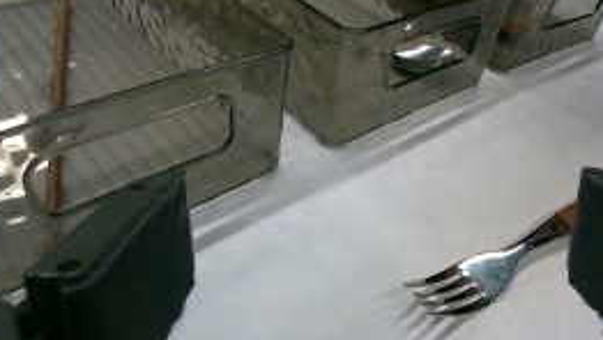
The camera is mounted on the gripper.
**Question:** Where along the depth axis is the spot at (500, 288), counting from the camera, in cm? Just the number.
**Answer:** 22.6

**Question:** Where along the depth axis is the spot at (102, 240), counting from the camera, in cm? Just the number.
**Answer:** 7.4

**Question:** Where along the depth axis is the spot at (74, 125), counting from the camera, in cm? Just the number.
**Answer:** 17.8

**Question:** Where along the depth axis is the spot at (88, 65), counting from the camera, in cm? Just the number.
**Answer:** 33.0

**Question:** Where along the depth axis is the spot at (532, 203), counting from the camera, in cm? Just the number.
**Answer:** 27.2

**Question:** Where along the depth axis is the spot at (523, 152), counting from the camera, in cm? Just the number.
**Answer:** 30.6

